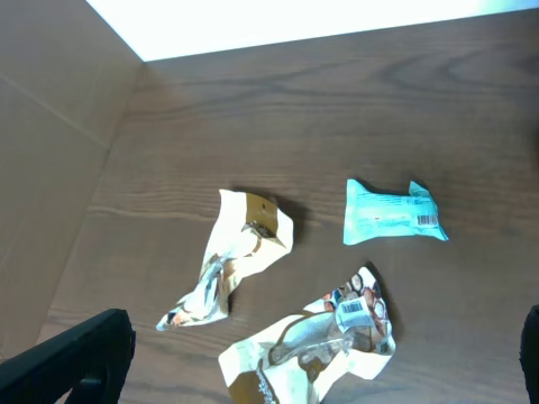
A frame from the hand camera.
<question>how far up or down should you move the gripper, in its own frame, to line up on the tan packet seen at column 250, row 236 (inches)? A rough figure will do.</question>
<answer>down: 7in</answer>
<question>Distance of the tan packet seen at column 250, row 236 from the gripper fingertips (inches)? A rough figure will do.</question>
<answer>approx. 15in</answer>
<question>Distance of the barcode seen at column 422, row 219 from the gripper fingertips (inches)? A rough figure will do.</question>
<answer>approx. 14in</answer>
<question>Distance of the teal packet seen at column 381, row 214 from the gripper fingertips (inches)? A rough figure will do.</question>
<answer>approx. 14in</answer>
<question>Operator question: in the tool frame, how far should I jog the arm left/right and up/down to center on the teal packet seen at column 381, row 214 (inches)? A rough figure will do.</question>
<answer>right: 4in, then down: 5in</answer>
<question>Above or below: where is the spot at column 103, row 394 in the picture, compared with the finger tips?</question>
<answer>below</answer>
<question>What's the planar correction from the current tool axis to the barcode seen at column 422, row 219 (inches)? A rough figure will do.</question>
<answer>right: 5in, then down: 5in</answer>
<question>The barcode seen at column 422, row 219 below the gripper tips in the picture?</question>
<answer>no</answer>
